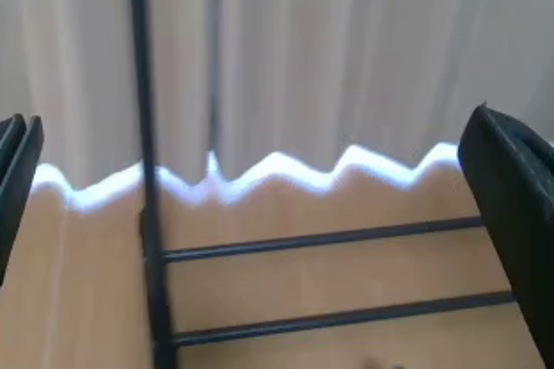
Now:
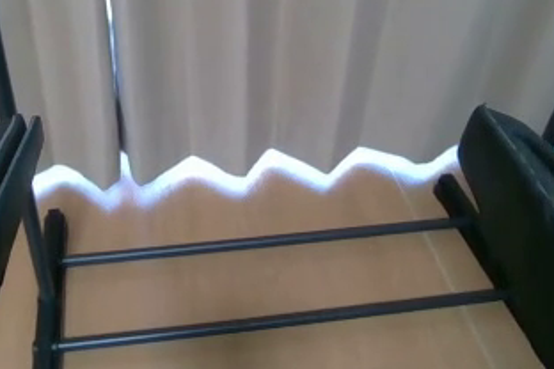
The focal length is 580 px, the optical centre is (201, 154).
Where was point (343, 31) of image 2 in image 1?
[441, 27]
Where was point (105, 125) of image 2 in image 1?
[202, 123]
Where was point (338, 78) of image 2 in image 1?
[431, 74]
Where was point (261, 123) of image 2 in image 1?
[350, 119]
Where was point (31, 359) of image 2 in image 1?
[149, 353]
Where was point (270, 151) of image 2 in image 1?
[352, 148]
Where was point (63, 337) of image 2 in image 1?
[173, 332]
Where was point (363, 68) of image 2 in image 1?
[454, 63]
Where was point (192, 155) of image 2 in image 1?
[275, 151]
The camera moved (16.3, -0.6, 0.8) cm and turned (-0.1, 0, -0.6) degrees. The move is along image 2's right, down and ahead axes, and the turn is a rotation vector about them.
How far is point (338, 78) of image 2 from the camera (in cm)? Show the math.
In image 1: (431, 74)
Lens distortion: small
Corrected for the turn = (431, 74) rotated by (0.1, 0, 0.6) degrees = (432, 75)
Parallax in x = 432 - 338 = 94 px
Pixels from centre = 432 - 201 = 231 px
Depth = (focal length × move right - pixels from centre × move ahead) / parallax = (580 × 16.3 - 231 × 0.8) / 94 = (9454 - 184.8) / 94 = 9269.2 / 94 = 98.6 cm
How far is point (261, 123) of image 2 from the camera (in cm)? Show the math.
In image 1: (350, 119)
Lens distortion: small
Corrected for the turn = (350, 119) rotated by (0.1, 0, 0.6) degrees = (350, 120)
Parallax in x = 350 - 261 = 89 px
Pixels from centre = 350 - 201 = 149 px
Depth = (focal length × move right - pixels from centre × move ahead) / parallax = (580 × 16.3 - 149 × 0.8) / 89 = (9454 - 119.2) / 89 = 9334.8 / 89 = 104.9 cm
